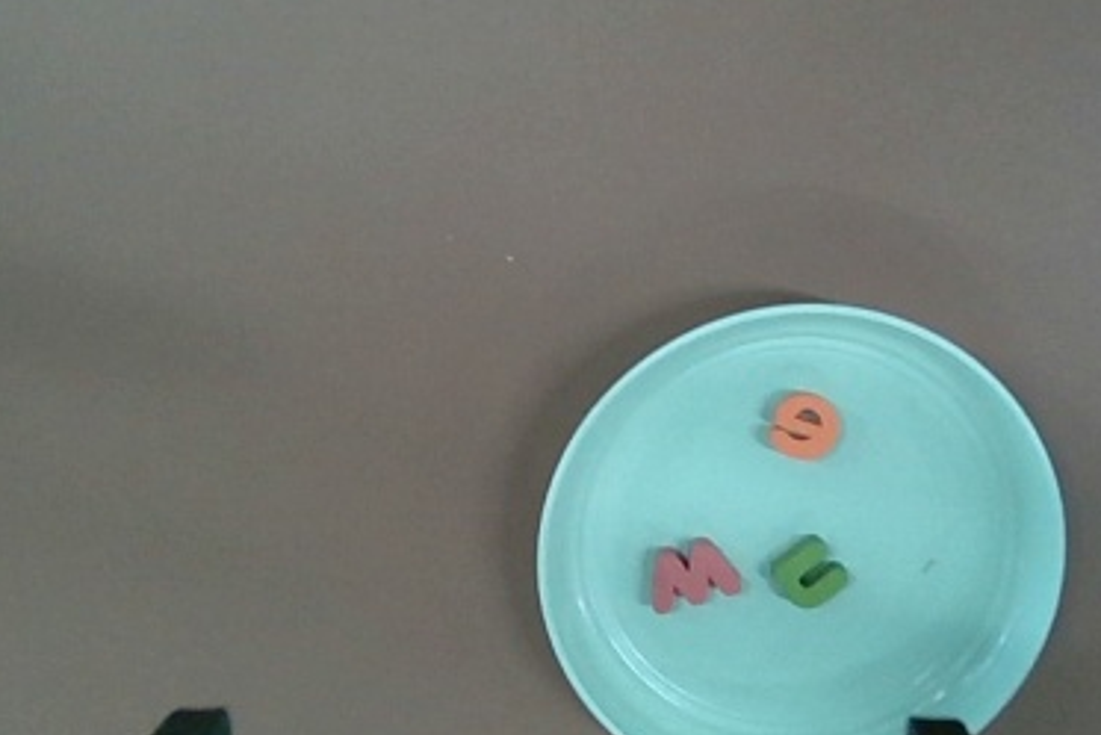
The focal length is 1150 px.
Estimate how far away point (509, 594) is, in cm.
45.8
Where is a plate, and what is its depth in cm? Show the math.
Pixel: (768, 698)
Opposite edges: (577, 692), (1024, 411)
Size in pixels = sqrt((1024 - 577)^2 + (692 - 411)^2) = 528 px
Physical size ≈ 19.9 cm
Distance = focal length * physical size / size in pixels = 1150 * 19.9 / 528 = 43.3 cm
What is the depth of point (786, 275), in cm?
43.5
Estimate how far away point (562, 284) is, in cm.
43.4
